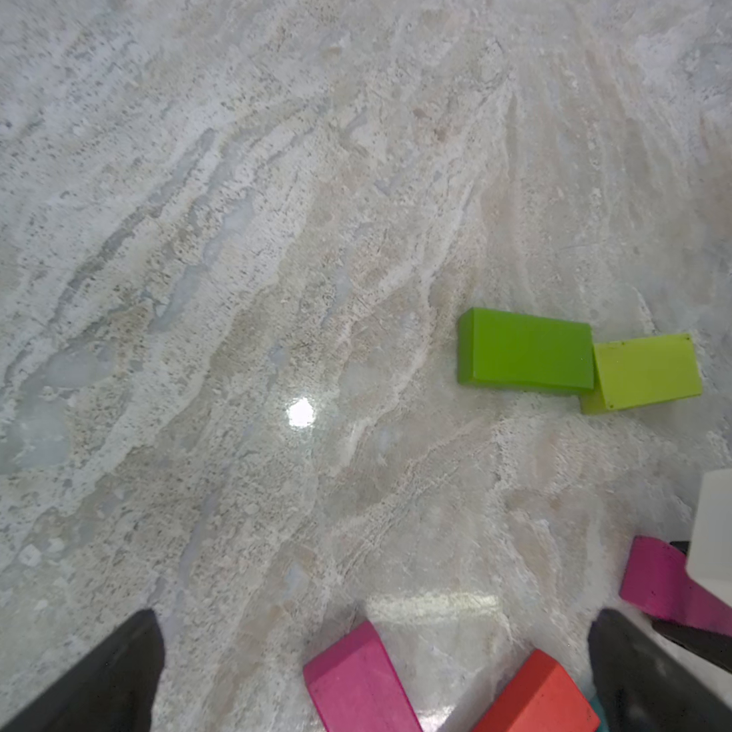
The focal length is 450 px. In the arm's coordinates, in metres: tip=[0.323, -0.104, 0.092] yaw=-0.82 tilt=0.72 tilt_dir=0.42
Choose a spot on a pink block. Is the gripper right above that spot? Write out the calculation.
Pink block: pixel (350, 678)
Going straight down, the gripper lands at: (321, 557)
Offset right in the image ≈ 0.009 m
Offset up in the image ≈ -0.036 m
Image right, in the arm's axes = (cos(yaw), sin(yaw)) = (cos(-0.82), sin(-0.82)) = (0.682, -0.731)
Image up, in the arm's axes = (-sin(yaw), cos(yaw)) = (0.731, 0.682)
Move = offset right * image right + offset up * image up = 0.009 * (0.682, -0.731) + (-0.036) * (0.731, 0.682) = (-0.020, -0.031) m
Target = tip + move = (0.323, -0.104) + (-0.020, -0.031) = (0.303, -0.135) m
Distance to move = sqrt((-0.020)^2 + (-0.031)^2) = 0.037 m
Lined up (within 0.02 m)? 0.037 >= 0.02, so no
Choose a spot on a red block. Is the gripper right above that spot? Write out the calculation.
Red block: pixel (537, 725)
Going straight down, the gripper lands at: (321, 557)
Offset right in the image ≈ 0.083 m
Offset up in the image ≈ -0.059 m
Image right, in the arm's axes = (cos(yaw), sin(yaw)) = (cos(-0.82), sin(-0.82)) = (0.682, -0.731)
Image up, in the arm's axes = (-sin(yaw), cos(yaw)) = (0.731, 0.682)
Move = offset right * image right + offset up * image up = 0.083 * (0.682, -0.731) + (-0.059) * (0.731, 0.682) = (0.013, -0.101) m
Target = tip + move = (0.323, -0.104) + (0.013, -0.101) = (0.336, -0.205) m
Distance to move = sqrt(0.013^2 + (-0.101)^2) = 0.102 m
Lined up (within 0.02 m)? 0.102 >= 0.02, so no
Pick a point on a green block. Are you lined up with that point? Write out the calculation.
Green block: pixel (528, 353)
Going straight down, the gripper lands at: (321, 557)
Offset right in the image ≈ 0.084 m
Offset up in the image ≈ 0.077 m
Image right, in the arm's axes = (cos(yaw), sin(yaw)) = (cos(-0.82), sin(-0.82)) = (0.682, -0.731)
Image up, in the arm's axes = (-sin(yaw), cos(yaw)) = (0.731, 0.682)
Move = offset right * image right + offset up * image up = 0.084 * (0.682, -0.731) + 0.077 * (0.731, 0.682) = (0.114, -0.009) m
Target = tip + move = (0.323, -0.104) + (0.114, -0.009) = (0.437, -0.113) m
Distance to move = sqrt(0.114^2 + (-0.009)^2) = 0.114 m
Lined up (within 0.02 m)? 0.114 >= 0.02, so no
